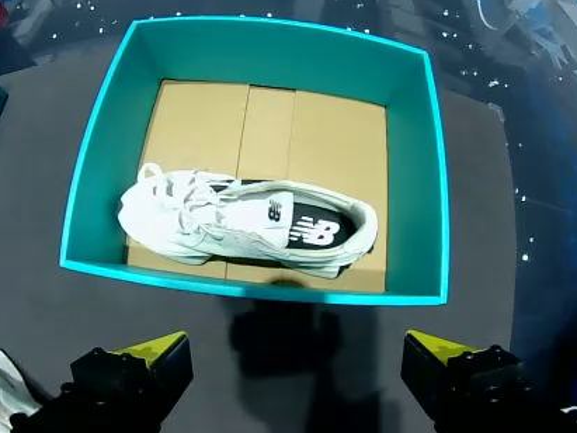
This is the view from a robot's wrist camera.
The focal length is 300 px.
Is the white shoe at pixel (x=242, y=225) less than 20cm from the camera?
No
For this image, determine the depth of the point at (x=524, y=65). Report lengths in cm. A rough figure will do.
Approx. 53cm
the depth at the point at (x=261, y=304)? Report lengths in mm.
Approx. 364mm
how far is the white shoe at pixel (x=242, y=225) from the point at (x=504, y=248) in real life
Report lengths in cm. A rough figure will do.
Approx. 44cm
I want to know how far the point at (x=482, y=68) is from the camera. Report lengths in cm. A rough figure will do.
Approx. 50cm
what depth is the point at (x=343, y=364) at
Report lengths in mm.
Approx. 358mm
